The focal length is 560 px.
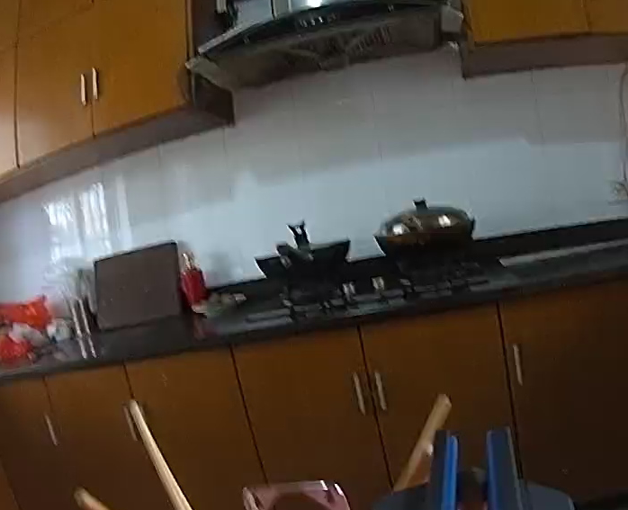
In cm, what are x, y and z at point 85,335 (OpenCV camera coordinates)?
(-97.3, 30.1, 215.7)

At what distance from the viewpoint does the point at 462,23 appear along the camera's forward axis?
1636 mm

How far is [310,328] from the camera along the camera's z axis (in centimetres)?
149.5

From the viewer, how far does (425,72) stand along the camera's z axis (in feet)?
6.389

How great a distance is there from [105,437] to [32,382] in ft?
1.129

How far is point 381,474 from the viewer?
1.489 metres

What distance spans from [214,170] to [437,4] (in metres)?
1.053

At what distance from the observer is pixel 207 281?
7.092 ft

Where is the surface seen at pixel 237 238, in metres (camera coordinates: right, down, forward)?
(-0.295, -0.064, 2.126)

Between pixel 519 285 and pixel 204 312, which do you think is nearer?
pixel 519 285

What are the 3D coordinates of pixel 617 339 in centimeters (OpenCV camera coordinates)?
(80.8, 22.2, 131.2)

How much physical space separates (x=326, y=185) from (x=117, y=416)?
42.86 inches

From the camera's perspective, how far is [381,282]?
5.291ft

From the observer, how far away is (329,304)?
1.600 metres

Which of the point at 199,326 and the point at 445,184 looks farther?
the point at 445,184

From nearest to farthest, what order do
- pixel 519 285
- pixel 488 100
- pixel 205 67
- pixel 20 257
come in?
pixel 519 285, pixel 205 67, pixel 488 100, pixel 20 257

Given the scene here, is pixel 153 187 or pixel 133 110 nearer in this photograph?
pixel 133 110

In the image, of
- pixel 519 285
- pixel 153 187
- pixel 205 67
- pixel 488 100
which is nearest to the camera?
pixel 519 285

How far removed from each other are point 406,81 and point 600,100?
730 millimetres

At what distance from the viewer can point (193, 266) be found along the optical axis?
6.919 ft

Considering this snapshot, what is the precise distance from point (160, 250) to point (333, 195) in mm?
719

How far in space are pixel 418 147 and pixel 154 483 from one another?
1471 millimetres

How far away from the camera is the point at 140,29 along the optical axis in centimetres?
178.9
